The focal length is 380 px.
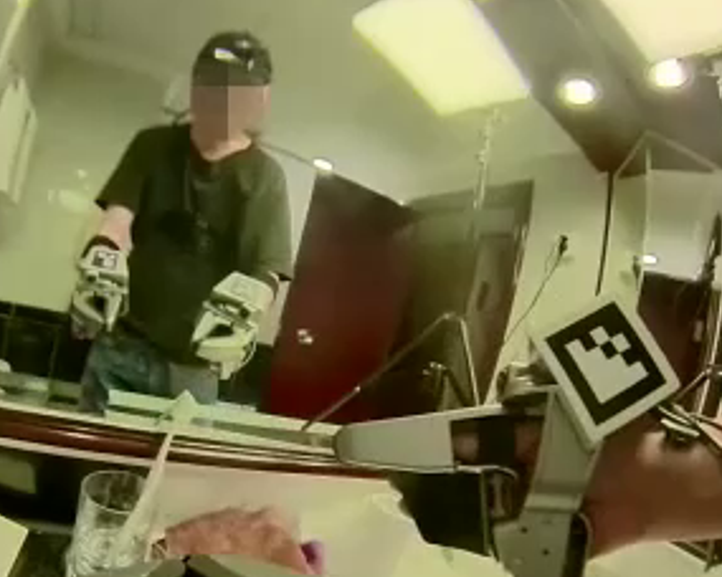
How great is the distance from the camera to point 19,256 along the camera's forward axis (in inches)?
46.69

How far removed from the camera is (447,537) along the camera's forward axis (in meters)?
0.235

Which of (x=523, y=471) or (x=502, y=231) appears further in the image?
(x=502, y=231)

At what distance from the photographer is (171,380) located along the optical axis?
2.921ft

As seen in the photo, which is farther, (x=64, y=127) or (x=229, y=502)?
(x=64, y=127)

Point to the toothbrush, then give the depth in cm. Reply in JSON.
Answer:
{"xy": [155, 479], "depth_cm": 29.4}

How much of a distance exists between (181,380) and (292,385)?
1.080 meters

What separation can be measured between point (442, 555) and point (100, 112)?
197.6 centimetres

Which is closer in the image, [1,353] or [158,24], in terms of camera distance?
[1,353]

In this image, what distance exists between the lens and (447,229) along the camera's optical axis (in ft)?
7.697

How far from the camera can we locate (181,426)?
33.1cm

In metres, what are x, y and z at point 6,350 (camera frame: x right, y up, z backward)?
(-1.458, -0.214, -1.124)

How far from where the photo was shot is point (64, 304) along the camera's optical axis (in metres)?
1.309

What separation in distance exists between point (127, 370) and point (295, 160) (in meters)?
1.561

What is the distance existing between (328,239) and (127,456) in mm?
1846

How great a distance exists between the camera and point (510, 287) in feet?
5.973

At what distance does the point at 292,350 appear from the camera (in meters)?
1.948

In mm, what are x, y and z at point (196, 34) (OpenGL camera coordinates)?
(-586, 1130, -1453)
